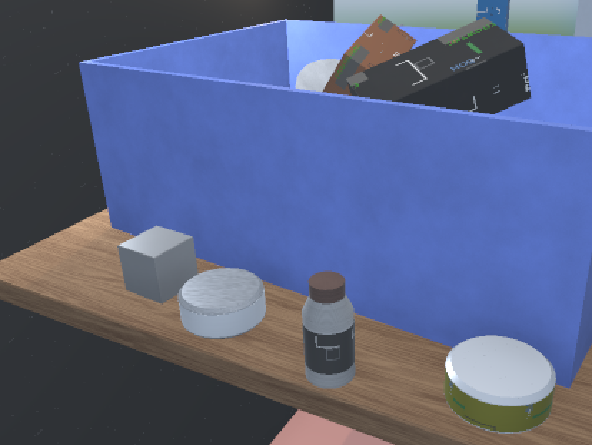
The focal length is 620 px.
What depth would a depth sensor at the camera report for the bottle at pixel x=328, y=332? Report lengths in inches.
approx. 19.8 inches

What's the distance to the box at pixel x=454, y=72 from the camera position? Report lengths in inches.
approx. 24.6 inches

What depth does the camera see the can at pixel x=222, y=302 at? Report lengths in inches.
approx. 23.4 inches

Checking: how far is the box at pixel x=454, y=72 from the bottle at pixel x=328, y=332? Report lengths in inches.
approx. 12.0 inches

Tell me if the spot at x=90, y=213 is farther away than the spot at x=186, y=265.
yep

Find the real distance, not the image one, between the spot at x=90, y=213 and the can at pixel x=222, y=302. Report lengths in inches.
approx. 17.9 inches

